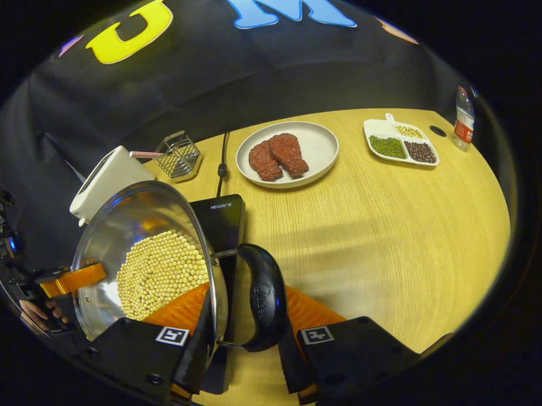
### Is the surface at [187, 333] or the surface at [202, 168] the nearer one?
the surface at [187, 333]

### Please report the distance between the lens and the surface at [293, 100]. (in millimetres)
434 millimeters

### which of the surface at [332, 268] and the surface at [209, 341] does the camera see from farther away
the surface at [332, 268]

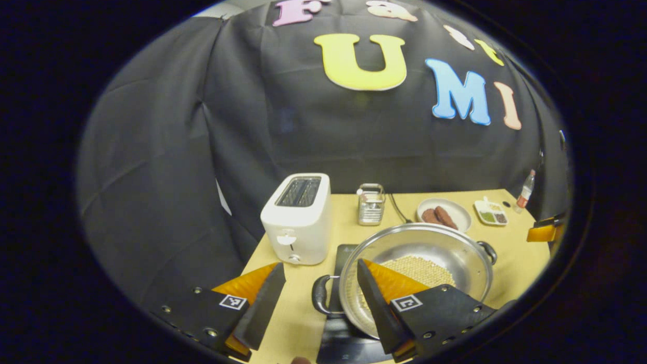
### Is the surface at [363, 156] or the surface at [271, 252] the nearer one?
the surface at [271, 252]

### Please report the distance between the lens and the surface at [342, 190]. (in millimetres)
689 millimeters

### which of the surface at [313, 177] and the surface at [323, 206] does the camera see from farther away
the surface at [313, 177]

